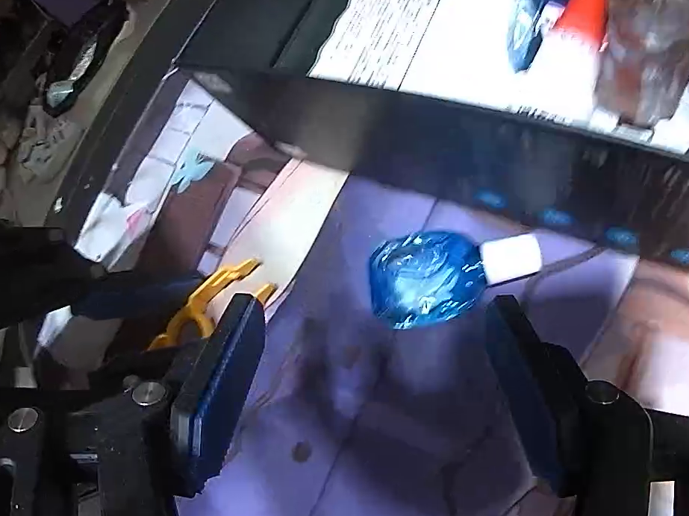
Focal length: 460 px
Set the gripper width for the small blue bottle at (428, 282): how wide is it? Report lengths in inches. Something like 1.1 in.
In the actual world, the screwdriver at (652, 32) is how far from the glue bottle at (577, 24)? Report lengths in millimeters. Estimated: 41 mm.
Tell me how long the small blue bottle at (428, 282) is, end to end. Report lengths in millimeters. 56 mm, roughly.
